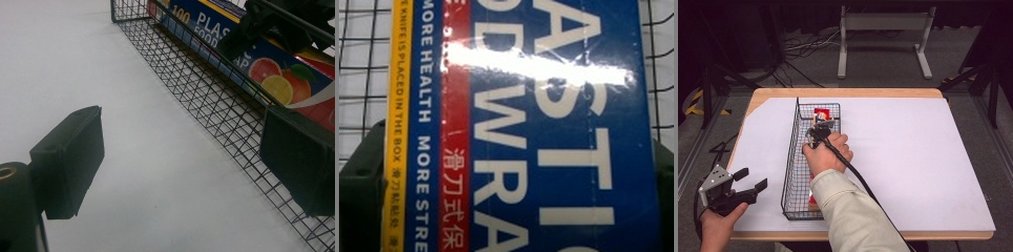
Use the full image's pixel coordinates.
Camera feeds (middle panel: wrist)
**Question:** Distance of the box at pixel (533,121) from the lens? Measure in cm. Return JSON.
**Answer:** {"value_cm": 6.1}

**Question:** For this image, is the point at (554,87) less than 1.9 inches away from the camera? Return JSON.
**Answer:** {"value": false}

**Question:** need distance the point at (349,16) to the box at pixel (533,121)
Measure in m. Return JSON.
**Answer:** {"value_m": 0.125}

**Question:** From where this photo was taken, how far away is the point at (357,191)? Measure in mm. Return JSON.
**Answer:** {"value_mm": 59}

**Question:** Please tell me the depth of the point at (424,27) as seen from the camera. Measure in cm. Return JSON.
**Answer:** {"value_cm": 6.2}

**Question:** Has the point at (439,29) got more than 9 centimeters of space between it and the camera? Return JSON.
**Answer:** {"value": false}

